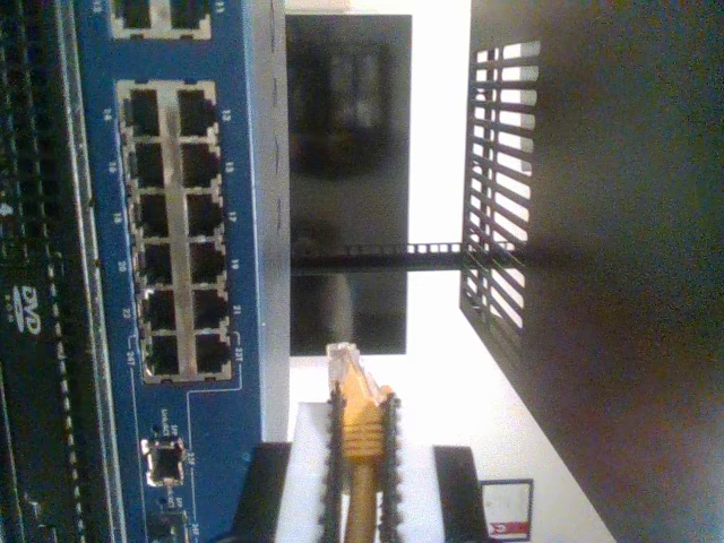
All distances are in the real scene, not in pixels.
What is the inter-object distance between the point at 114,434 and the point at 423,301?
2.45 m

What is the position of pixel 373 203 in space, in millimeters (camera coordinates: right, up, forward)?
(10, 194, 2017)

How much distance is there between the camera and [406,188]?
6.714 feet

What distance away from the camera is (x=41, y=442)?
19.7 cm

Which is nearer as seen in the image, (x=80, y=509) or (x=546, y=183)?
(x=80, y=509)

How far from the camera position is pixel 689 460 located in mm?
249

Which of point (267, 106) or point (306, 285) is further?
point (306, 285)

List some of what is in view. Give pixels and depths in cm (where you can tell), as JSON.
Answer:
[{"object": "blue switch", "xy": [243, 226], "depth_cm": 19.8}, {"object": "thin yellow-orange network cable", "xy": [359, 454]}]

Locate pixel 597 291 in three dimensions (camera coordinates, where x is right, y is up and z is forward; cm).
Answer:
(10.8, -1.0, 32.7)

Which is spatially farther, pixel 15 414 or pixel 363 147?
pixel 363 147

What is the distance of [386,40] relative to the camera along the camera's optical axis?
1.95 metres

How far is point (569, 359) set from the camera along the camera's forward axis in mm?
363

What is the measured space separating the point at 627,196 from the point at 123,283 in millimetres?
208

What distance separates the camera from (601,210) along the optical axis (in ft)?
1.06

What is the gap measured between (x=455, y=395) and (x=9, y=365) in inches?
103.93

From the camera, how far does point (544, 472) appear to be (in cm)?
291.4

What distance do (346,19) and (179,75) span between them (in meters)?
1.86

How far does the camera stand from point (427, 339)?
2.67m
